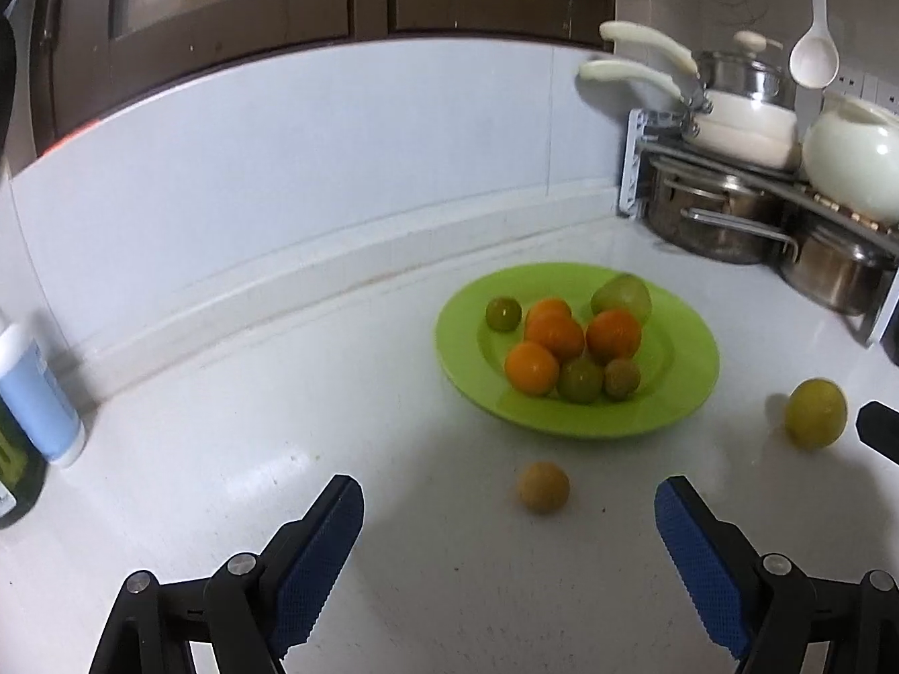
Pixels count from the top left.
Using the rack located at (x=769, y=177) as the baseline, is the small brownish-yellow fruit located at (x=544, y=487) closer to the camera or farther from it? Closer
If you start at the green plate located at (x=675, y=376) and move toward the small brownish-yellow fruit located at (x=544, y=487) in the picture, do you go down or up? Down
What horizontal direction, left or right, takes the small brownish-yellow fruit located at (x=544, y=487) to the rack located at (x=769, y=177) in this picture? Right
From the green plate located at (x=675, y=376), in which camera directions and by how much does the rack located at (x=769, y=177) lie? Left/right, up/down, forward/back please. Right by 0.184 m, then up by 0.231 m, then forward by 0.093 m
